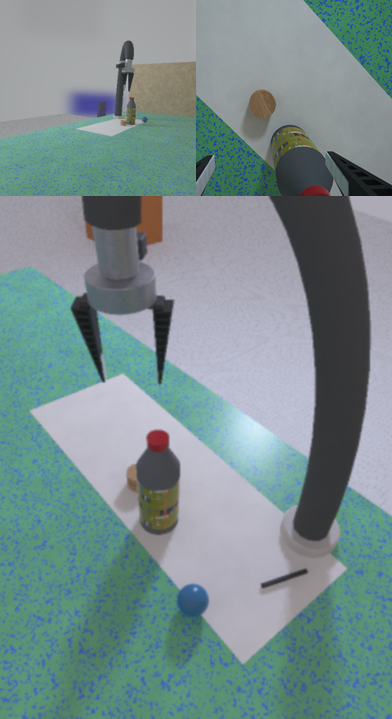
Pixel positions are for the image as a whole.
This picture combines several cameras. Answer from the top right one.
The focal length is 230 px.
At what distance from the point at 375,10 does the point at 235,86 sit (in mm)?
247

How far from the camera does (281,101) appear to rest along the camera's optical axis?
360 millimetres

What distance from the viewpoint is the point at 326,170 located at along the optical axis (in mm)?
237

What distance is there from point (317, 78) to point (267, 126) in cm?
10.9

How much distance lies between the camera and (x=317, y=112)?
1.219 ft

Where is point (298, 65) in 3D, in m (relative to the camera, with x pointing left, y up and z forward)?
(-0.007, 0.051, 0.358)

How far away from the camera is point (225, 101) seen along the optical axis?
0.347 metres

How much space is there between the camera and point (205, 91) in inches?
13.38

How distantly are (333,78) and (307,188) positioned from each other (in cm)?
20.5

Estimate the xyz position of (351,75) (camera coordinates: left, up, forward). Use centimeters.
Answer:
(-9.0, 3.5, 37.3)

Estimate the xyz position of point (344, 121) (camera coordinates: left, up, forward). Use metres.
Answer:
(-0.081, -0.038, 0.380)

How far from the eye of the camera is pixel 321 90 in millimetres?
368

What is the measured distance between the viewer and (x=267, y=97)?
0.326 m

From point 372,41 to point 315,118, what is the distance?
15.1 cm

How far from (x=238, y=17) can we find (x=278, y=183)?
241mm

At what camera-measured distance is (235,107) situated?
0.350m

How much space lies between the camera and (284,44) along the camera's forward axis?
351 millimetres

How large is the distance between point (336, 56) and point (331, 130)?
0.393 ft
